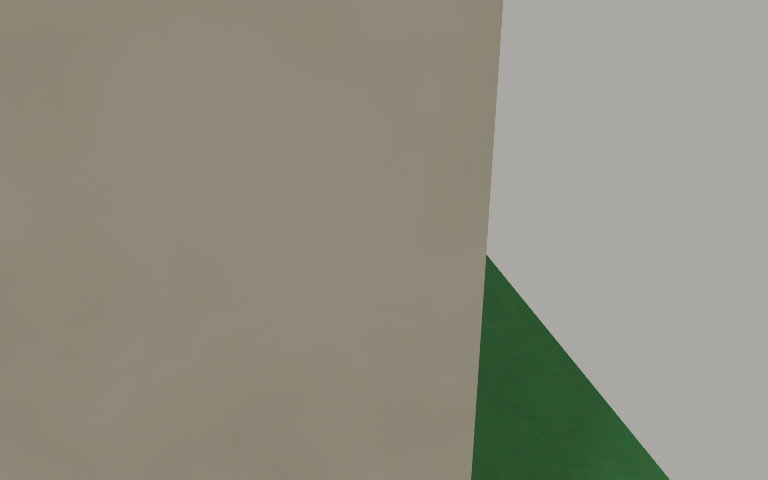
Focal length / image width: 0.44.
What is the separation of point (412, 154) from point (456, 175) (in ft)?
0.172

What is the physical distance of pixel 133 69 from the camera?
0.941 ft

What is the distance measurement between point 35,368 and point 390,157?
467 mm

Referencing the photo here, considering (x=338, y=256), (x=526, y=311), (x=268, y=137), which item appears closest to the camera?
(x=268, y=137)

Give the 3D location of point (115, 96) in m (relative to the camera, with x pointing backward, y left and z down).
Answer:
(-0.294, 0.225, -0.120)

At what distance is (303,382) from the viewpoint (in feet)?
1.517

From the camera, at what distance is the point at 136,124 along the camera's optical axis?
11.99 inches

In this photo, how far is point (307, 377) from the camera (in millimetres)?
459

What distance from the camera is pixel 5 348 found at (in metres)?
0.384

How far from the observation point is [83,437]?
1.494 ft

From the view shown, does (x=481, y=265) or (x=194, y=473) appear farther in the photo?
(x=194, y=473)

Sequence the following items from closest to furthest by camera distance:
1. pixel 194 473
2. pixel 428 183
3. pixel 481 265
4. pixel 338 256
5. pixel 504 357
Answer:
1. pixel 428 183
2. pixel 338 256
3. pixel 481 265
4. pixel 194 473
5. pixel 504 357

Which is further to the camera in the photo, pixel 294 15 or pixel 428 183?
pixel 428 183

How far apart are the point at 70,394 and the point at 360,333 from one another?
35.6cm

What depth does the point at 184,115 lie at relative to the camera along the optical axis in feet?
1.005

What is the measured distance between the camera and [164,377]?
16.91 inches

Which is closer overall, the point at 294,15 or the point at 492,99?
the point at 294,15

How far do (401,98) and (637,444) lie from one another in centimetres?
255.3

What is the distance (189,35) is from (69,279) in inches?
10.80

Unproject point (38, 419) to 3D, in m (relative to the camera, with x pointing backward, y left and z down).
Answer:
(-0.433, 0.427, 0.222)

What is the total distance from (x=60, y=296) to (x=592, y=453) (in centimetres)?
248.1

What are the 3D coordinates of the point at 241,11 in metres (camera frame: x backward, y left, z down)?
(-0.279, 0.113, -0.182)

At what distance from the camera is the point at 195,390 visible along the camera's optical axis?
1.459 feet
